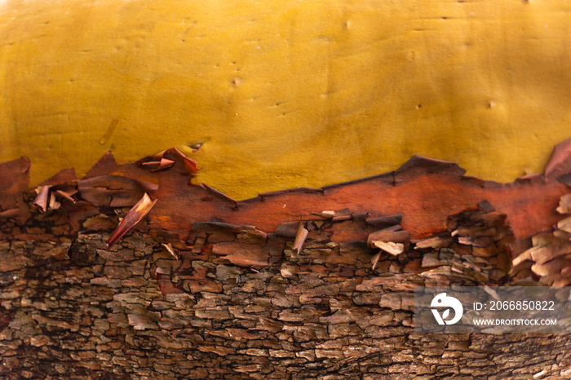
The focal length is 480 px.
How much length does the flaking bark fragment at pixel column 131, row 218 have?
Along its longest axis, the flaking bark fragment at pixel column 131, row 218 measures 1.7 inches.
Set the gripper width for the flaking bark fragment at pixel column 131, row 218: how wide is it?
The width of the flaking bark fragment at pixel column 131, row 218 is 0.3 inches.
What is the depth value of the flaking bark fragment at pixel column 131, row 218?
Seen from the camera, the flaking bark fragment at pixel column 131, row 218 lies at a depth of 12.3 inches.
